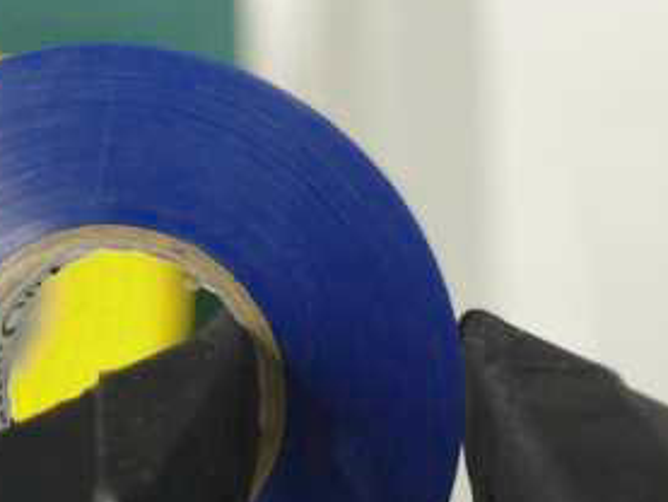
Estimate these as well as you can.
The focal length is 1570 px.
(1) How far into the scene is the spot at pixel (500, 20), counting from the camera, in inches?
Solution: approx. 10.5 in
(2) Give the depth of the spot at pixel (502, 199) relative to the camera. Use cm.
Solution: approx. 26.1 cm
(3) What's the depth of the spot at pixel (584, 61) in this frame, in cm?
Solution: approx. 26.6 cm
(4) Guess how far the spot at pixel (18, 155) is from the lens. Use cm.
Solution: approx. 14.4 cm
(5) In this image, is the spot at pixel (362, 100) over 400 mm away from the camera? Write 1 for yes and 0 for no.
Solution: 0
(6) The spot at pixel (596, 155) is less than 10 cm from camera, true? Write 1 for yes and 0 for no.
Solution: 0
